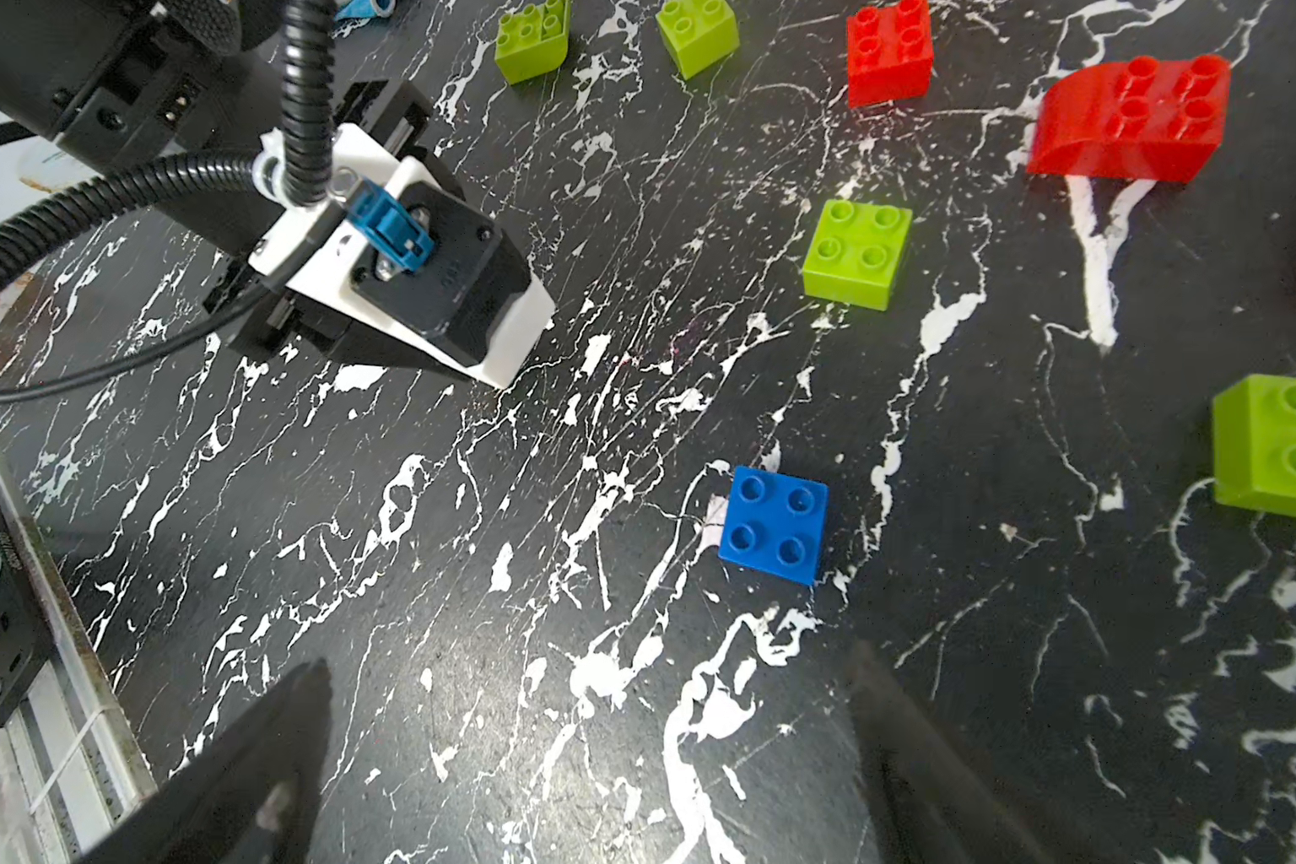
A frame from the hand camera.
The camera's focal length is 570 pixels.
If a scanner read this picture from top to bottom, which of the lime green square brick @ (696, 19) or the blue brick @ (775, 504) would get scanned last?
the blue brick
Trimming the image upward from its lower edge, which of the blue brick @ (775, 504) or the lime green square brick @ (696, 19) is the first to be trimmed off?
the blue brick
